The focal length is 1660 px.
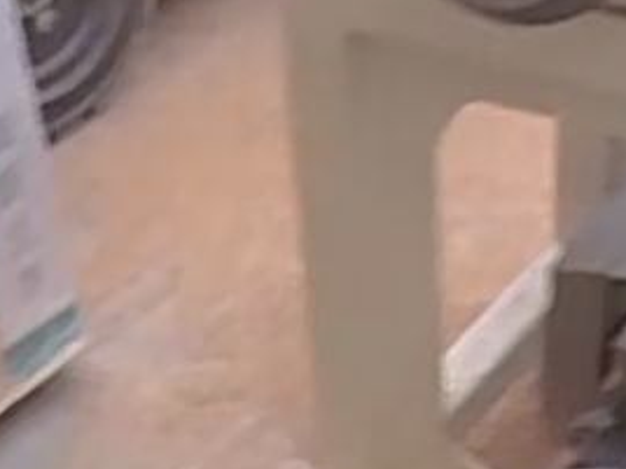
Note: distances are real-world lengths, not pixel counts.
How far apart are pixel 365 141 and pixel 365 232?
0.124m

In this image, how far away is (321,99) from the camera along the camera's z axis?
5.379 ft

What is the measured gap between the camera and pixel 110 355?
251.1 cm

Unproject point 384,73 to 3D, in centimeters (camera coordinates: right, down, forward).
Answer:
(7.0, -15.7, 162.2)

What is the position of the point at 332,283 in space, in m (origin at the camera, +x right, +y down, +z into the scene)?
(0.022, 0.053, 1.809)

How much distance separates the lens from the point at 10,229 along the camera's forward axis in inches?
87.94

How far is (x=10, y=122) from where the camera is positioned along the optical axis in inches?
85.95

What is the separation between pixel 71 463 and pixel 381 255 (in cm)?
69.6

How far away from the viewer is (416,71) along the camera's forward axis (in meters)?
1.595

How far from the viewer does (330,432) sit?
1.914 metres

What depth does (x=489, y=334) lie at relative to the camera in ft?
7.224

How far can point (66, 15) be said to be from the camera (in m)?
2.893

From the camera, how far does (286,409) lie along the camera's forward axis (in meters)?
2.270

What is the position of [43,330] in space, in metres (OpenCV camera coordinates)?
(-0.386, 0.138, 2.412)
